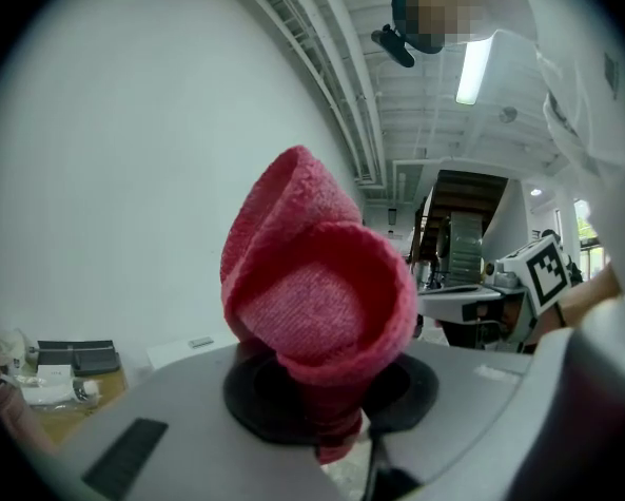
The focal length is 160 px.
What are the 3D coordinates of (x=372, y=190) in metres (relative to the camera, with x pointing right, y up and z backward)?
(1.321, 1.334, -3.239)

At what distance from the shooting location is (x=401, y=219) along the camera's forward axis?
4.087 metres

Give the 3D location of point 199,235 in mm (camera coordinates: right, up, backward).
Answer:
(-489, 62, -613)

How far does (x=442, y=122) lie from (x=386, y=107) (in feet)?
2.485

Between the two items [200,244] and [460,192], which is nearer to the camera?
[200,244]

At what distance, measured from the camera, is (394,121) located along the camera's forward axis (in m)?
1.546

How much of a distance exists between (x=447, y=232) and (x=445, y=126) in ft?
4.906

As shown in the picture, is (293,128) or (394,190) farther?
(394,190)

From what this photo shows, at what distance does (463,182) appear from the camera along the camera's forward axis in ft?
6.369

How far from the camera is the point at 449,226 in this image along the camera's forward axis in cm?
185.5

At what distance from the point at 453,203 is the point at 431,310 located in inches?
132.25

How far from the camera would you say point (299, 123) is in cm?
109.8

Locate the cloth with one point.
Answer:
[310,295]

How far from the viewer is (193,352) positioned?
0.414m

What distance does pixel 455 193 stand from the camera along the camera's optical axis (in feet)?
7.061

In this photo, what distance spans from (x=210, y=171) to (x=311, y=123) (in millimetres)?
1126

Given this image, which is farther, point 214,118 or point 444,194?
point 444,194

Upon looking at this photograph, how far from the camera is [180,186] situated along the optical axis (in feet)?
1.663
